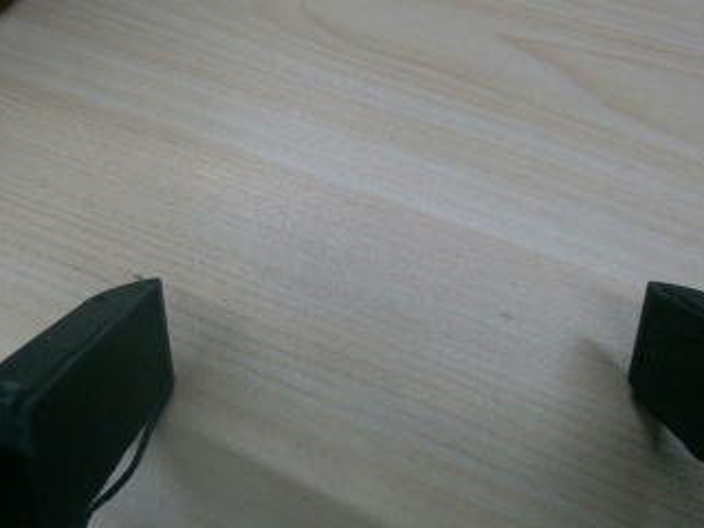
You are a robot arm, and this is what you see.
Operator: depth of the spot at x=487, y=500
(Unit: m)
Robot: 0.09 meters.
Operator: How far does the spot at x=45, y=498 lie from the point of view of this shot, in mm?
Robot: 55 millimeters.
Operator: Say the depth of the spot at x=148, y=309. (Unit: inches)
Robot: 3 inches.
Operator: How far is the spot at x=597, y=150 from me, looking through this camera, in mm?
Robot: 127 millimeters.
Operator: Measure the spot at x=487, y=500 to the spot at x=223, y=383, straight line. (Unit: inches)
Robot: 2 inches.
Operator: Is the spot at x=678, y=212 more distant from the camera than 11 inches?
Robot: No.
